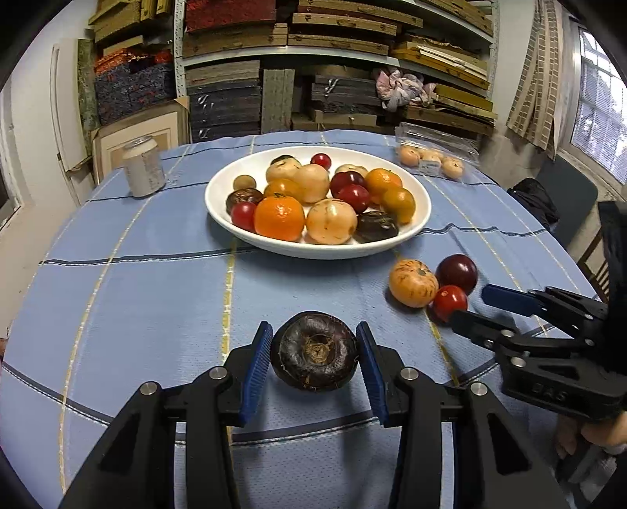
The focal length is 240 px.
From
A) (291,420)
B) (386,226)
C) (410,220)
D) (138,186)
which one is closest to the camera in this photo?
(291,420)

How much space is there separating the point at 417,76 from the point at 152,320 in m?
1.596

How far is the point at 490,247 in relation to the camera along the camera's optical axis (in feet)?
0.831

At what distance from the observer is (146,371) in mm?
131

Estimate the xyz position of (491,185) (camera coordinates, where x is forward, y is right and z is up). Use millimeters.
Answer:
(408, 395, 181)

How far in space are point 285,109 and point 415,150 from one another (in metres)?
0.986

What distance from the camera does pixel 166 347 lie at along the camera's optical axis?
0.485ft

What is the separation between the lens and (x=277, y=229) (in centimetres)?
19.8

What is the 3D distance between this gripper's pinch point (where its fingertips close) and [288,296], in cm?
6.3

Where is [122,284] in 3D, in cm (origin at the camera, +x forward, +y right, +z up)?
(18.3, -19.1, -1.8)

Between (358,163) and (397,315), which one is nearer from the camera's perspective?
(397,315)

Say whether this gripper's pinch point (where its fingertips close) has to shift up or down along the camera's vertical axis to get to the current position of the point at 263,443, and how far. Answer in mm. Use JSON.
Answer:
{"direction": "down", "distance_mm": 69}

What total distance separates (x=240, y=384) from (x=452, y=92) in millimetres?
1640

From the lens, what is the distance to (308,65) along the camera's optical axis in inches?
37.93

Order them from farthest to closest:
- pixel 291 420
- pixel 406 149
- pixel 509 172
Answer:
pixel 509 172 → pixel 406 149 → pixel 291 420

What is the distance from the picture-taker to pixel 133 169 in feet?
0.869

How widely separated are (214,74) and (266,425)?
1395 mm

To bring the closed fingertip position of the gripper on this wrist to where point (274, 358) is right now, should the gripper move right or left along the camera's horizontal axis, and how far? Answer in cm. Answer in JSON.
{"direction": "left", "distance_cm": 1.9}

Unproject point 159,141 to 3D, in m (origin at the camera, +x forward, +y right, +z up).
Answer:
(0.920, -0.796, 0.642)

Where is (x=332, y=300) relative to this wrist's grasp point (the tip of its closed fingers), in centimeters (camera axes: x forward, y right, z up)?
(5.8, 1.4, 0.8)

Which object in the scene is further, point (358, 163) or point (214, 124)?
point (214, 124)

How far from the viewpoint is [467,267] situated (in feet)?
0.576

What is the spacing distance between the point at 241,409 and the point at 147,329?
14.4cm

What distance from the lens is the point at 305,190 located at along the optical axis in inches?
9.97

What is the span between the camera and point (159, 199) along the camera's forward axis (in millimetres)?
299

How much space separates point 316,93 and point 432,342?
1.303m
